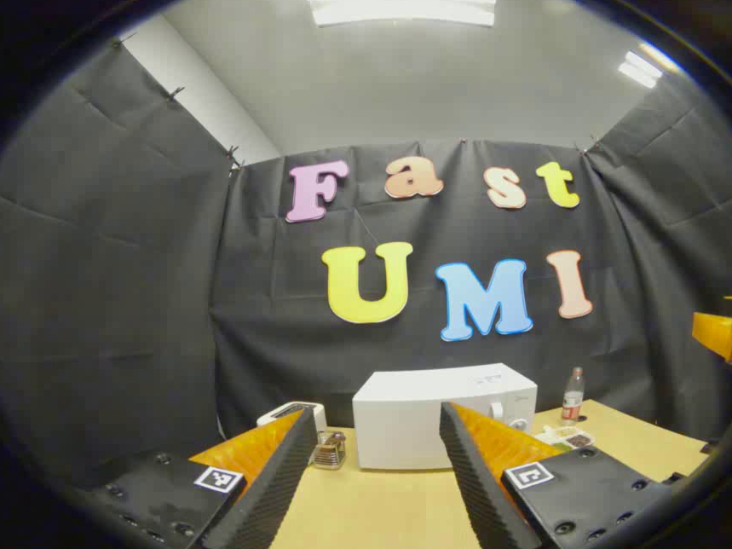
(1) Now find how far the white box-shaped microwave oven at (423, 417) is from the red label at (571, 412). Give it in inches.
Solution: 20.8 in
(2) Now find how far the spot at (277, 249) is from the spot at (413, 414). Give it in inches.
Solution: 35.8 in
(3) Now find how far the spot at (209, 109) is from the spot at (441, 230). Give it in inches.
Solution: 87.4 in
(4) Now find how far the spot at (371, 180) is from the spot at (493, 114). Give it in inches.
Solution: 71.9 in
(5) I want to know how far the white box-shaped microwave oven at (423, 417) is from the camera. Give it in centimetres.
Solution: 53.9 cm
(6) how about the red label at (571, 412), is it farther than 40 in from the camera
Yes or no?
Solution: no
